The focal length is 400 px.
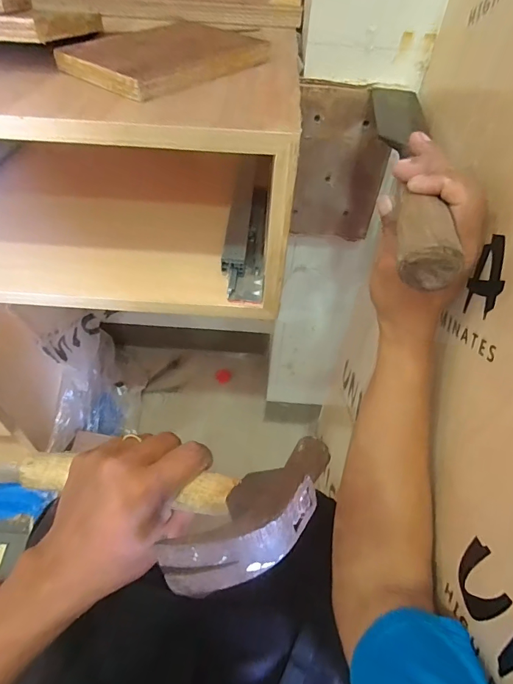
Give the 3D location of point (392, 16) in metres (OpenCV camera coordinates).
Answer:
(0.144, -0.344, 0.423)

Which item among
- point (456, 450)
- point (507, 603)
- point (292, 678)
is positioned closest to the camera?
point (507, 603)

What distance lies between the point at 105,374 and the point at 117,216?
610 mm

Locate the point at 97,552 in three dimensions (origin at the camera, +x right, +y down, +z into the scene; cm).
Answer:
(-10.1, 13.2, 25.3)

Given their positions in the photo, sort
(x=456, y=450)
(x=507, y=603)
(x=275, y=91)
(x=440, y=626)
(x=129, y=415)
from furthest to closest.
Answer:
(x=129, y=415) → (x=275, y=91) → (x=456, y=450) → (x=440, y=626) → (x=507, y=603)

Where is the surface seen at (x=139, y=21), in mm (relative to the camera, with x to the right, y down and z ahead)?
(-165, -450, 563)

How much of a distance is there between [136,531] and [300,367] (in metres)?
0.65

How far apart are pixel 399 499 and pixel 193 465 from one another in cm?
17.9

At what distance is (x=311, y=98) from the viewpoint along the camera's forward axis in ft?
1.55

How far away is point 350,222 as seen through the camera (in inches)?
23.24

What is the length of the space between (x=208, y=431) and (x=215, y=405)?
0.08 m

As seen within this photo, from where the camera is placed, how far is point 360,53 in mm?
453

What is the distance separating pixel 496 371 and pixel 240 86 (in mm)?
347

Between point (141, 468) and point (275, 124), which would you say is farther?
point (275, 124)

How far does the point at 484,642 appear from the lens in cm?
27.5

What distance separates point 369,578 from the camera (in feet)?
1.10

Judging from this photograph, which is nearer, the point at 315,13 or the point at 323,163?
the point at 315,13

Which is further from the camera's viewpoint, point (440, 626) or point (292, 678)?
point (292, 678)

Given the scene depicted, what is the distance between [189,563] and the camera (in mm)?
216

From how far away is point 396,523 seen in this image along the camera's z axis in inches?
13.10

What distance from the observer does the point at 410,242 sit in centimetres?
26.0

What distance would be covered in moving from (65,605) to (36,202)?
548mm

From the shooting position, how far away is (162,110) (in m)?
0.36
